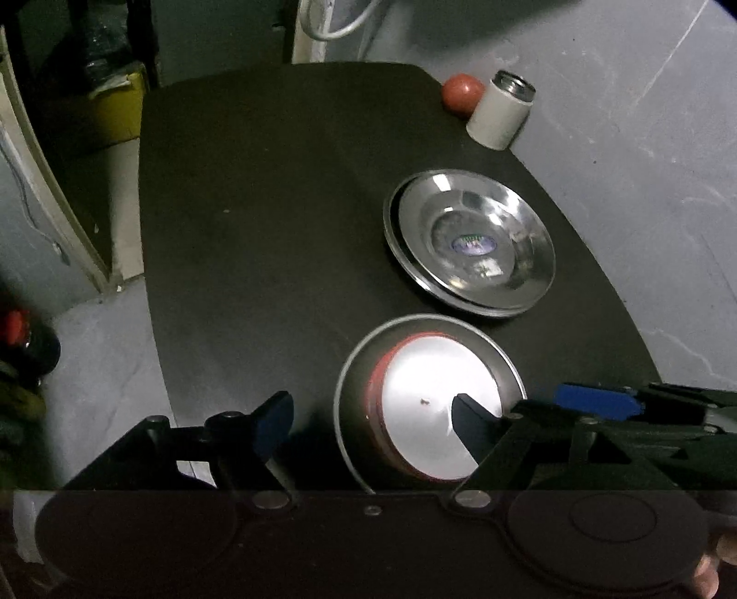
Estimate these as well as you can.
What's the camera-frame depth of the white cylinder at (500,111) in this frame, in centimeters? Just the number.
37.1
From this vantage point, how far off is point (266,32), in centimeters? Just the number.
76.8
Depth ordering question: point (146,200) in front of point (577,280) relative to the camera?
Yes.
